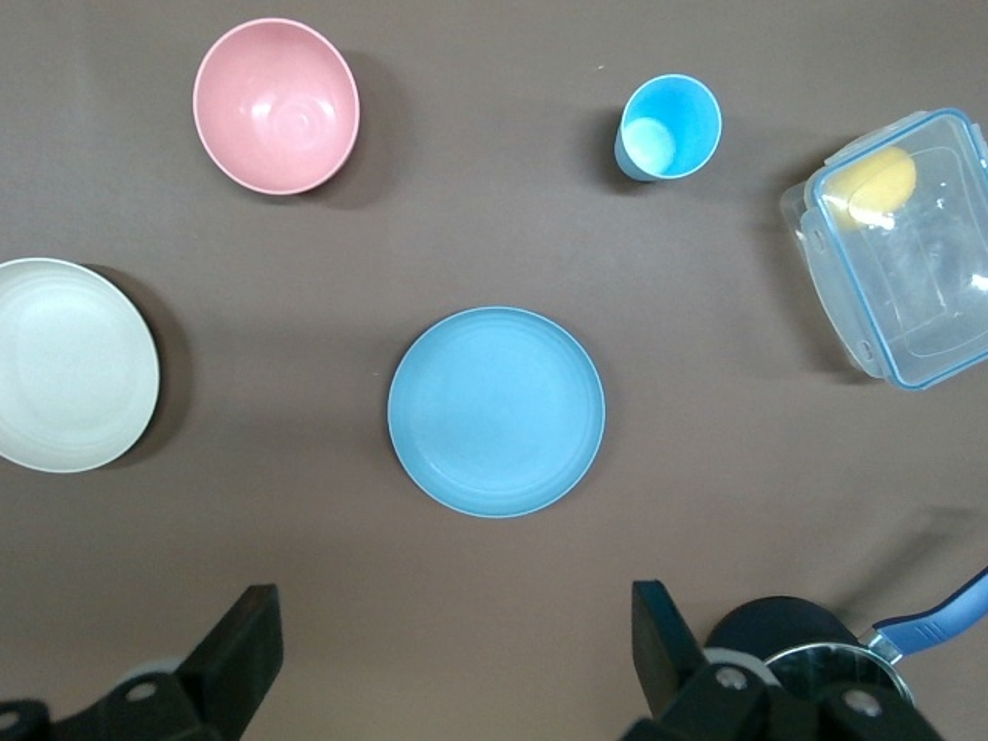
How far do the arm's fingertips sit from the blue plate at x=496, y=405? Answer: 16.0 in
